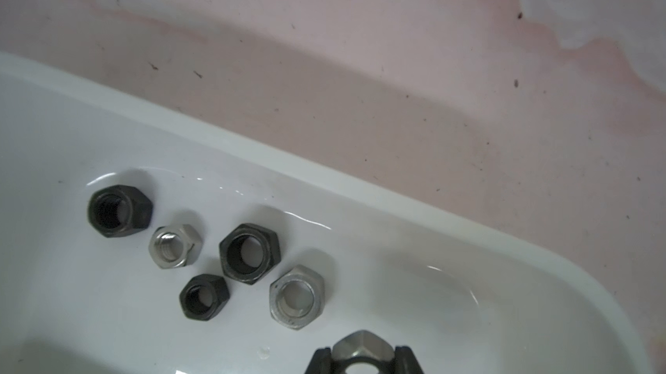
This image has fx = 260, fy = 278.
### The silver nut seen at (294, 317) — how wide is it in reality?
about 2.4 centimetres

